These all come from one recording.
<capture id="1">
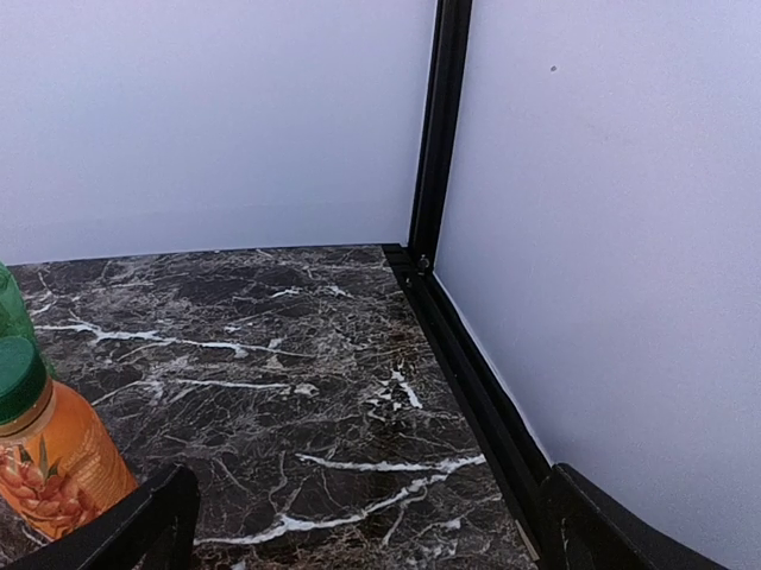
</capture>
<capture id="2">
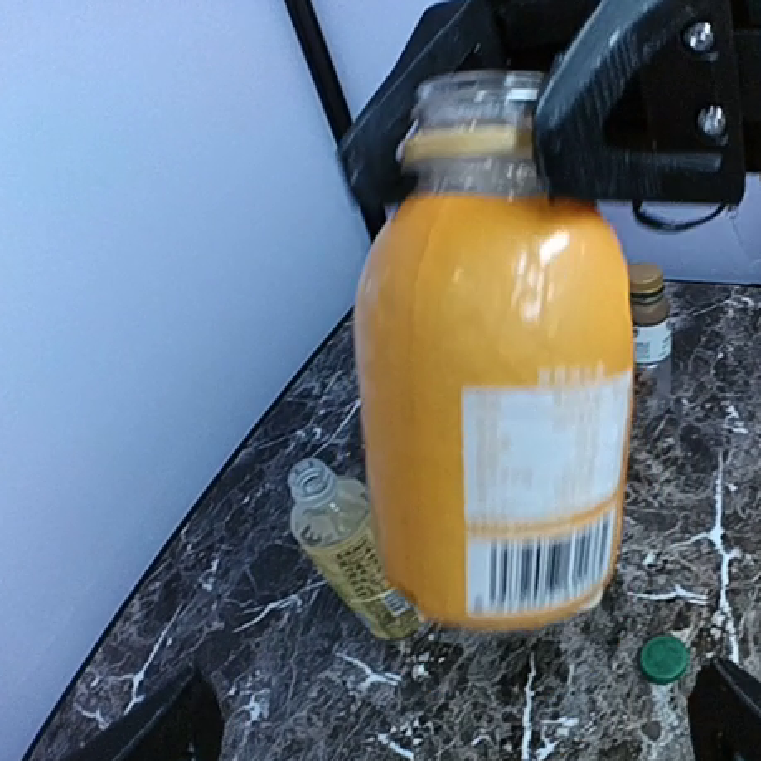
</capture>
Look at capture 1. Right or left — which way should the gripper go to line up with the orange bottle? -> Left
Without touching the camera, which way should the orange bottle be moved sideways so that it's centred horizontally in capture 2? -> Left
